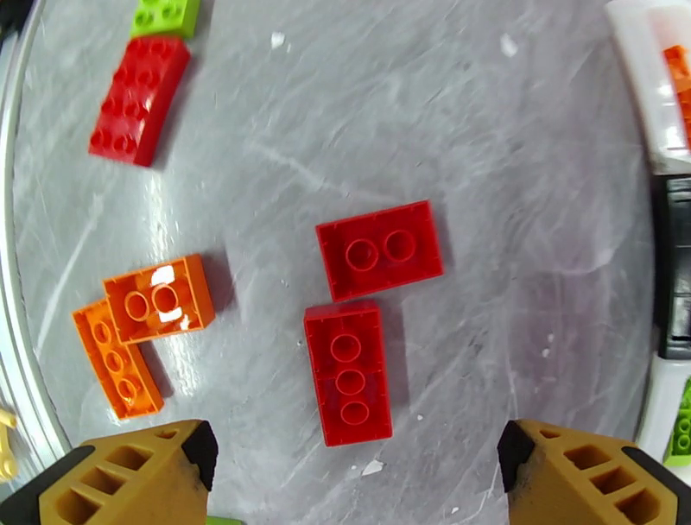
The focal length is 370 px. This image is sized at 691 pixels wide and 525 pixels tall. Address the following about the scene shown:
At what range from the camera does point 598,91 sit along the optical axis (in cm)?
17.1

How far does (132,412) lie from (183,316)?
7.3 centimetres

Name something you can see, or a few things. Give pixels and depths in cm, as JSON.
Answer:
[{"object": "shorter red brick", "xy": [377, 249], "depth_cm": 15.0}]

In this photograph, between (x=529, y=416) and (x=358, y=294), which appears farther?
(x=529, y=416)

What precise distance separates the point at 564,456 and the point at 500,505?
0.193 m

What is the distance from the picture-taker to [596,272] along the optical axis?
18.3cm

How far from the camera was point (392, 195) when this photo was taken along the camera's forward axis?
16.6 cm

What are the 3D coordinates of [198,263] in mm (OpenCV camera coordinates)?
(-69, 0, 151)

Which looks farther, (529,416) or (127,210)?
(529,416)

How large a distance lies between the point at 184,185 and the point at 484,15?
7.44 inches

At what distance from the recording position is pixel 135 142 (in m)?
0.133

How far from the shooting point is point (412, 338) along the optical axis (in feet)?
0.575

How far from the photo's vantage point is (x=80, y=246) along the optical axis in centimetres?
15.2

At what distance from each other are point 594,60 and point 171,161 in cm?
26.7

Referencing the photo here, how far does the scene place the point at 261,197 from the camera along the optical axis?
0.161 metres

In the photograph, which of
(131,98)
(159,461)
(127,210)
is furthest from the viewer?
(127,210)

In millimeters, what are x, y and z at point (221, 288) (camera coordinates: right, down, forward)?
(-63, 11, 163)

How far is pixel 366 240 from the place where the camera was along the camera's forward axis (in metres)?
0.147
